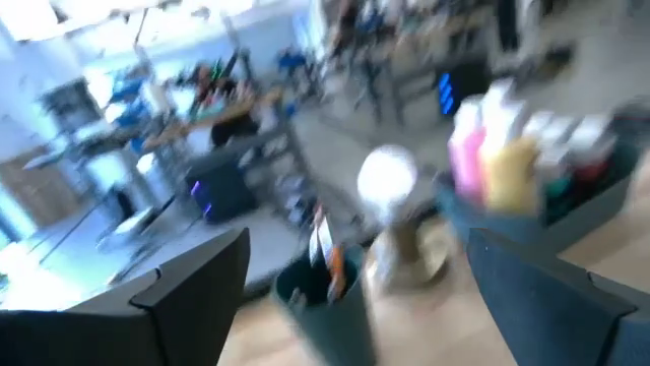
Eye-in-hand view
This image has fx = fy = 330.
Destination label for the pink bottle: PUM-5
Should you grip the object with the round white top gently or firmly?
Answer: Gently
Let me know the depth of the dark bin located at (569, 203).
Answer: The camera's distance to the dark bin located at (569, 203) comes out to 0.35 metres.
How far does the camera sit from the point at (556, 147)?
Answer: The camera is separated from the point at (556, 147) by 0.36 metres.
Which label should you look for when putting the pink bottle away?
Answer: PUM-5
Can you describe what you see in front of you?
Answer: A blurry, tilted view of a workshop-like room shows a table with a dark cup holding a few items, an object with a round white top and a bin of bottles, with cluttered desks behind.
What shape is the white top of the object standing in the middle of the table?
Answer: Round, like a ball
